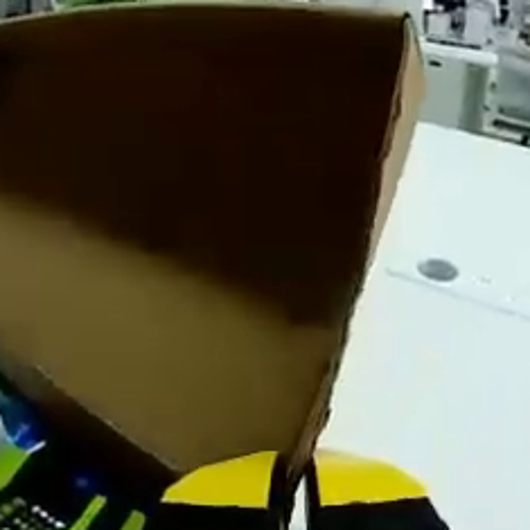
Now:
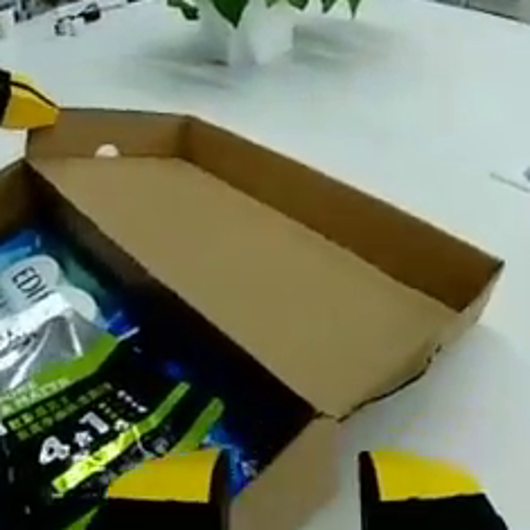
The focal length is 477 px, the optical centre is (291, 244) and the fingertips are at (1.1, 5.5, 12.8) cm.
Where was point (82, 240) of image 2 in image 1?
out of view
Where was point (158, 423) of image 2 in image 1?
out of view
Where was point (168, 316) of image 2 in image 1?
[71, 432]
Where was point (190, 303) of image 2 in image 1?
[94, 413]
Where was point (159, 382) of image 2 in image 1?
[73, 496]
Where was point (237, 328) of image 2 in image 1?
[144, 430]
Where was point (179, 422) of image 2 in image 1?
out of view
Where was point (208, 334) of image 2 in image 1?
[116, 447]
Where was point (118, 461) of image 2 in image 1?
out of view
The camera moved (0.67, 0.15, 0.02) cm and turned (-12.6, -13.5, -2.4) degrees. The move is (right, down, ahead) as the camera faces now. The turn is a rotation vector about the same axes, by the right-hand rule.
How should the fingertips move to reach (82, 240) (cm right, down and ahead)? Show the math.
In image 1: out of view, so can't triangulate
Depth by eye: about 27.4 cm
Right of the camera: about -12.9 cm
Down from the camera: about -0.3 cm
From the fingertips = (right, down, depth) - fingertips = (-12.9, -0.3, 27.4) - (1.1, 5.5, 12.8) = (-14.0, -5.8, 14.6) cm
If I closed now, would that point be between the fingertips? no
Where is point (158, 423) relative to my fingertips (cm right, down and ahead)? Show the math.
In image 1: out of view, so can't triangulate
Depth by eye: about 17.7 cm
Right of the camera: about -5.4 cm
Down from the camera: about 7.2 cm
From the fingertips = (right, down, depth) - fingertips = (-5.4, 7.2, 17.7) - (1.1, 5.5, 12.8) = (-6.5, 1.7, 4.9) cm
If I closed now, would that point be between the fingertips? no
